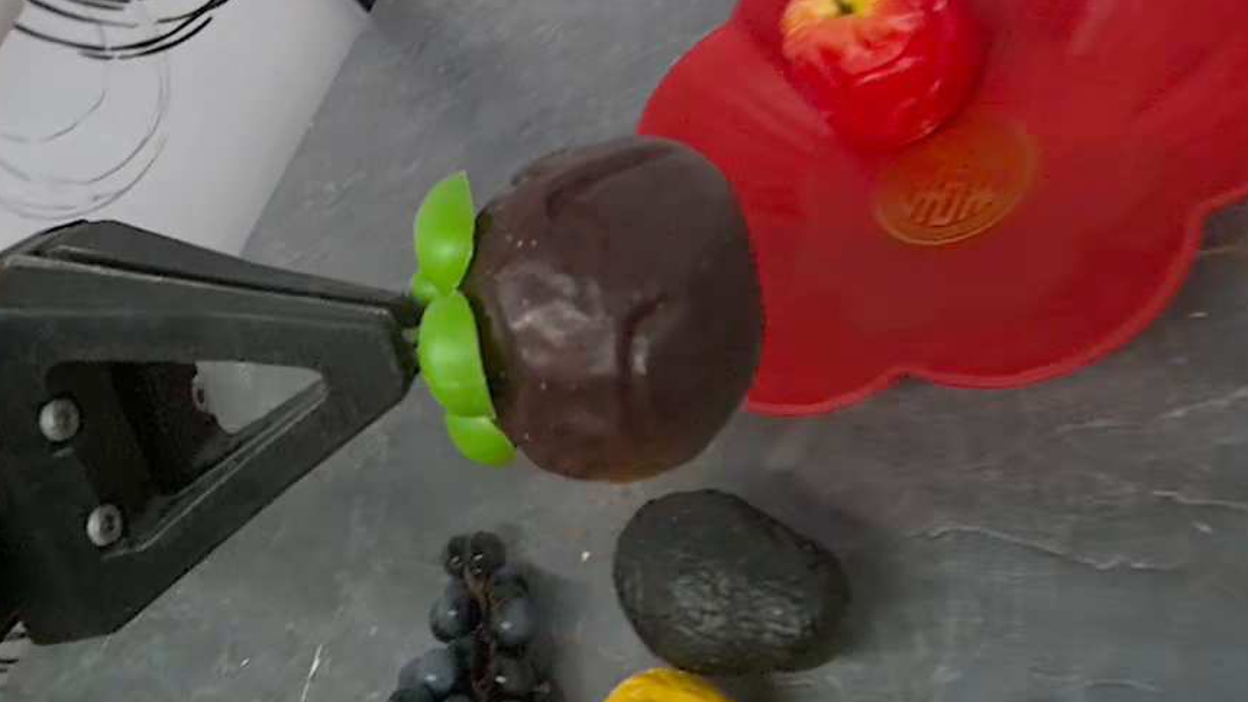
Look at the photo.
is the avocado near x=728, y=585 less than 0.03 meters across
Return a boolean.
false

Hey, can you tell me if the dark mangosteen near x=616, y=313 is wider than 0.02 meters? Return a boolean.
true

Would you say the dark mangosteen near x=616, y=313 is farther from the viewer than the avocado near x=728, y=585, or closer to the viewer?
closer

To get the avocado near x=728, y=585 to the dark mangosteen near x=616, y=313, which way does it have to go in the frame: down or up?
up

